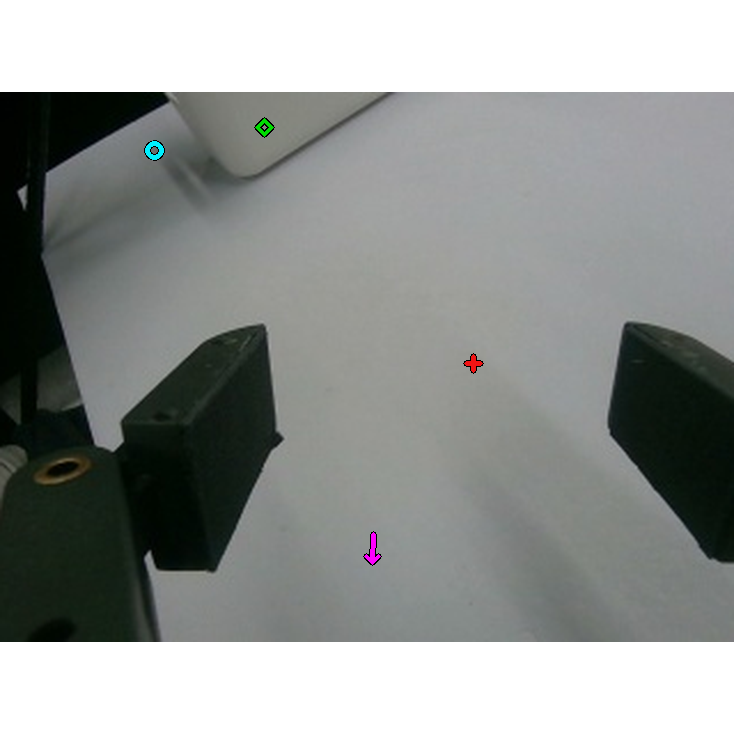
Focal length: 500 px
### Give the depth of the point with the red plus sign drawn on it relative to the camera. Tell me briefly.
Roughly 20.3 centimeters.

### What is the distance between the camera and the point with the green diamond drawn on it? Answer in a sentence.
The point with the green diamond drawn on it sits about 33.3 centimeters away.

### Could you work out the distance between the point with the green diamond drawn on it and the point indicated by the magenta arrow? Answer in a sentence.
It's about 28.6 centimeters.

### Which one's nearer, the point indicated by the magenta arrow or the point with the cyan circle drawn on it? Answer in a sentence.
It looks like the point indicated by the magenta arrow is nearer.

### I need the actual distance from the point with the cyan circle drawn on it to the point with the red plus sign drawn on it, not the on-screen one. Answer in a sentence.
The distance is about 37.9 centimeters.

